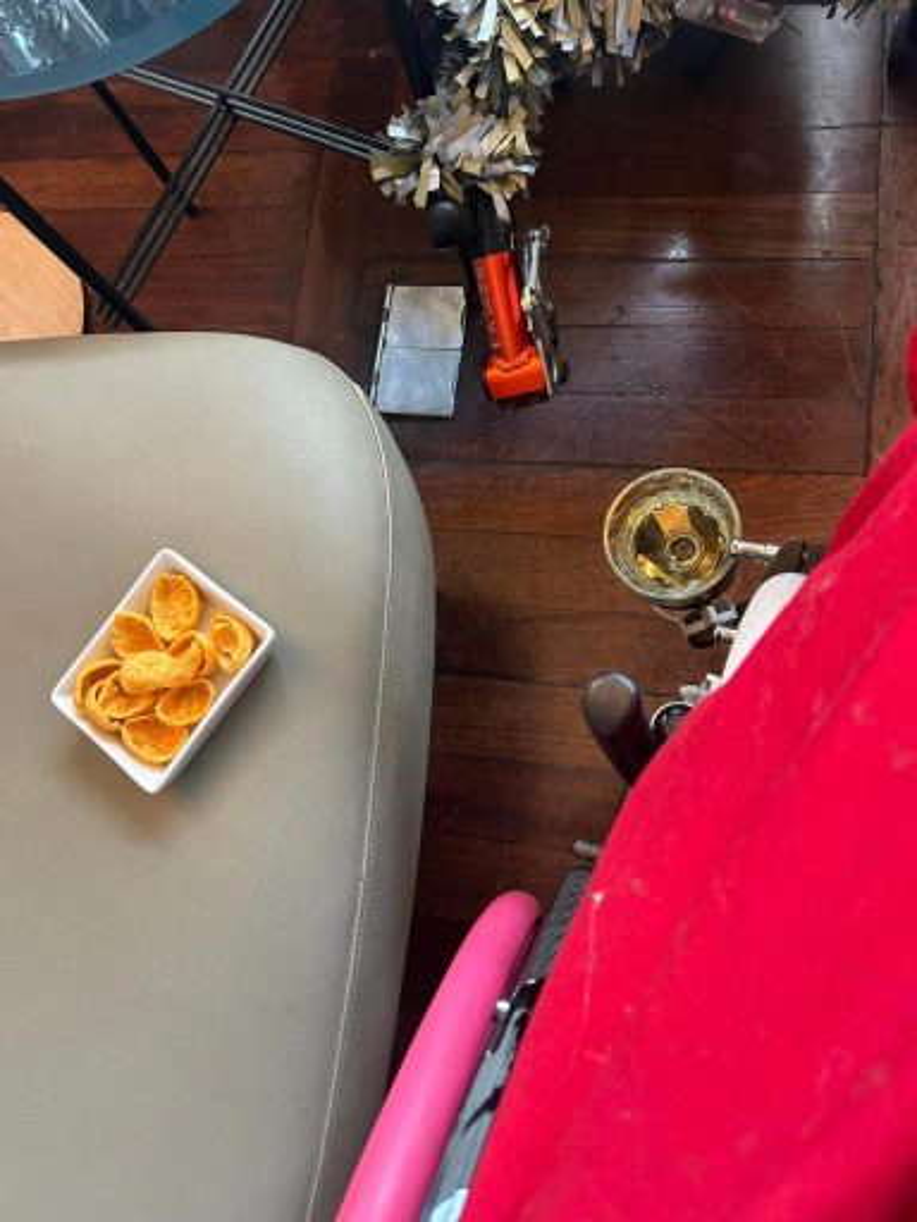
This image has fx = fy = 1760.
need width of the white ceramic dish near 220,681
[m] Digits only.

0.077

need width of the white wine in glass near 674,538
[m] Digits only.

0.080

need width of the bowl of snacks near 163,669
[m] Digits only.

0.076

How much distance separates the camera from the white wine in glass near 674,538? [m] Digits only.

1.029

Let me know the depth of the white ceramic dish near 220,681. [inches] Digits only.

35.0

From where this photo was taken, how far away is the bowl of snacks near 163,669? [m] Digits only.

0.885

